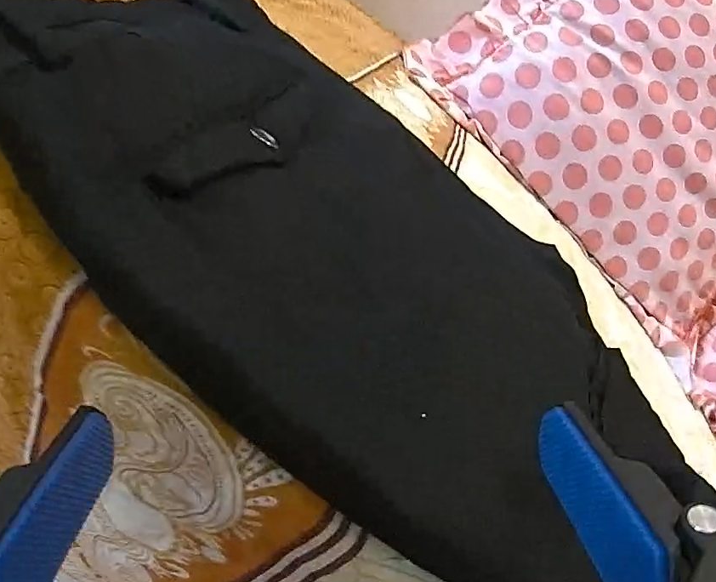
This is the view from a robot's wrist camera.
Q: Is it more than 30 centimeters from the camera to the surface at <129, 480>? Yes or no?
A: no
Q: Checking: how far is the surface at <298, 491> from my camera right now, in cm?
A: Somewhere near 13.8 centimeters.
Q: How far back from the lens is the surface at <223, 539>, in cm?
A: Approximately 15.3 centimeters.
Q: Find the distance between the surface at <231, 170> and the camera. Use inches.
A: It's 6.3 inches away.
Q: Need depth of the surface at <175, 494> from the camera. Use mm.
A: Maybe 150 millimeters.
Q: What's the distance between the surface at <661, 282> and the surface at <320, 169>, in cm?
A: 50.1 centimeters or so.
